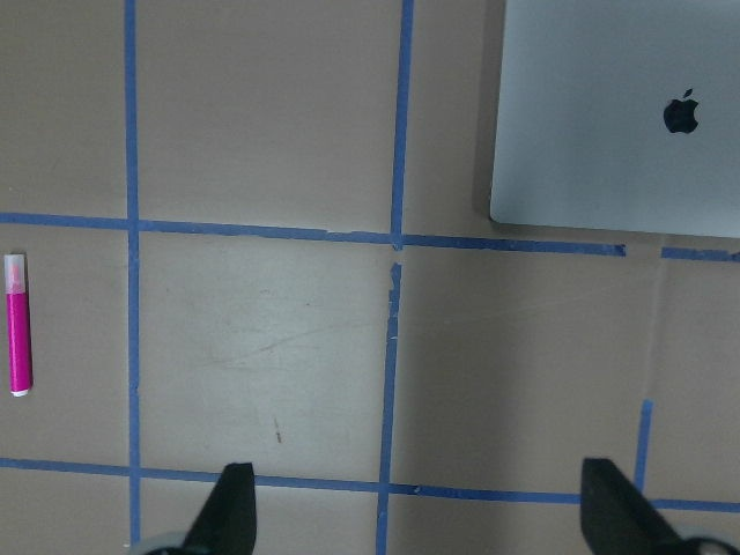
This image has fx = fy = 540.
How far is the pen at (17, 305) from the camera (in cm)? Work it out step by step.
Actual span ≈ 13.2 cm
Edge pixels: (15, 254), (21, 395)
Apparent span = √((21 − 15)² + (395 − 254)²) = 141 px
Depth = focal length × actual span / apparent span = 540 × 13.2 / 141 = 50.6 cm
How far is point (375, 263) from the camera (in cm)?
48.6
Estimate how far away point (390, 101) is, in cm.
46.7
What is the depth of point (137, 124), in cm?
47.4
